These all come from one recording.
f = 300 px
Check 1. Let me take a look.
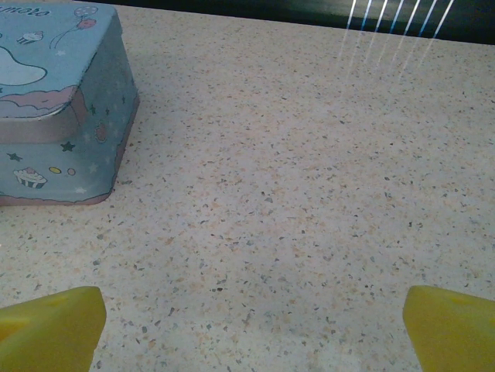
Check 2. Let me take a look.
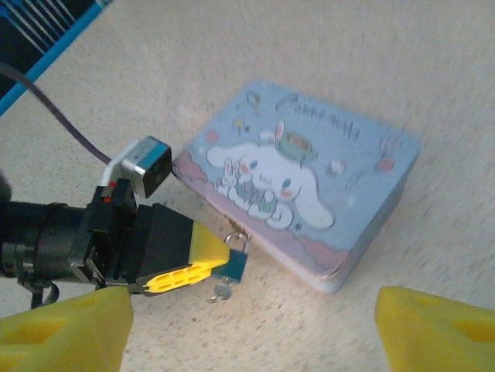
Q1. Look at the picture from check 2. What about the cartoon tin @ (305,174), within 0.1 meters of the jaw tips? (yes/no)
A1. No

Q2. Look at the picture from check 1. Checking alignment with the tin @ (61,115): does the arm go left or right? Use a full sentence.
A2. Aligning the TCP with the tin @ (61,115) requires a shift to the left.

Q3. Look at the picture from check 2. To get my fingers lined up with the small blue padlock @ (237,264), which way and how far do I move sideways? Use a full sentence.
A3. To line the gripper up with the small blue padlock @ (237,264), it needs to move 0.011 meters to the left.

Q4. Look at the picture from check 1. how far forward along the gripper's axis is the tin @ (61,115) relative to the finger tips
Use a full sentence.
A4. Measured along the approach axis, the fingertips are short of the tin @ (61,115) by 0.082 meters.

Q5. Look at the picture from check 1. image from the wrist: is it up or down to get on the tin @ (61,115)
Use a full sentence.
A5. In the wrist camera image, pointing straight at the tin @ (61,115) requires the gripper to move up.

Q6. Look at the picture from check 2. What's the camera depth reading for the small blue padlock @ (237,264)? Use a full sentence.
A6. The small blue padlock @ (237,264) has a depth from the camera of 0.237 meters.

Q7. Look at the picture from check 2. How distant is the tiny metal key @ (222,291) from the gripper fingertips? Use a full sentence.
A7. Measured from the fingertips, the tiny metal key @ (222,291) is 0.190 meters away.

